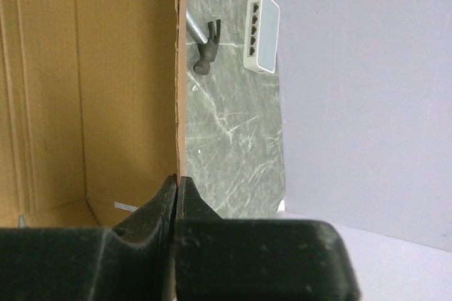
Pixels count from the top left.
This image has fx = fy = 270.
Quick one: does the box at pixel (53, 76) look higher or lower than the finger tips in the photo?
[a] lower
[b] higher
[b] higher
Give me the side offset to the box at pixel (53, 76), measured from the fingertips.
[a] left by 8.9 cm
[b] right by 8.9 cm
[a] left by 8.9 cm
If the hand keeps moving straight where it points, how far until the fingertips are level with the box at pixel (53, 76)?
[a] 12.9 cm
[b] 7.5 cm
[b] 7.5 cm
